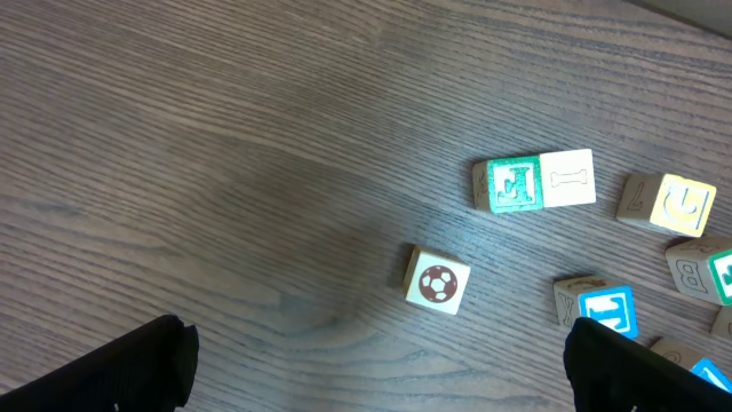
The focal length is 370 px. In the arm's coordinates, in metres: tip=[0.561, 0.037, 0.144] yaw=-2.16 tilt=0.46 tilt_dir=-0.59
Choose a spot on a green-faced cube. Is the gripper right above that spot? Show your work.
Green-faced cube: at (507, 177)
Going straight down, the gripper lands at: (365, 259)
Gap right in the image ≈ 0.079 m
Gap up in the image ≈ 0.051 m
Image right, in the arm's axes = (cos(yaw), sin(yaw)) = (cos(-2.16), sin(-2.16)) = (-0.556, -0.831)
Image up, in the arm's axes = (-sin(yaw), cos(yaw)) = (0.831, -0.556)
Move = gap right * image right + gap up * image up = 0.079 * (-0.556, -0.831) + 0.051 * (0.831, -0.556) = (-0.002, -0.094) m
Goal = tip + move = (0.561, 0.037) + (-0.002, -0.094) = (0.559, -0.057) m
Length of the move = sqrt((-0.002)^2 + (-0.094)^2) = 0.094 m
Lined up (within 0.02 m)? 0.094 >= 0.02, so no
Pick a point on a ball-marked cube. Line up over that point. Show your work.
Ball-marked cube: at (436, 279)
Going straight down, the gripper lands at: (365, 259)
Gap right in the image ≈ 0.040 m
Gap up in the image ≈ -0.007 m
Image right, in the arm's axes = (cos(yaw), sin(yaw)) = (cos(-2.16), sin(-2.16)) = (-0.556, -0.831)
Image up, in the arm's axes = (-sin(yaw), cos(yaw)) = (0.831, -0.556)
Move = gap right * image right + gap up * image up = 0.040 * (-0.556, -0.831) + (-0.007) * (0.831, -0.556) = (-0.028, -0.029) m
Goal = tip + move = (0.561, 0.037) + (-0.028, -0.029) = (0.533, 0.008) m
Length of the move = sqrt((-0.028)^2 + (-0.029)^2) = 0.040 m
Lined up already (within 0.02 m)? 0.040 >= 0.02, so no
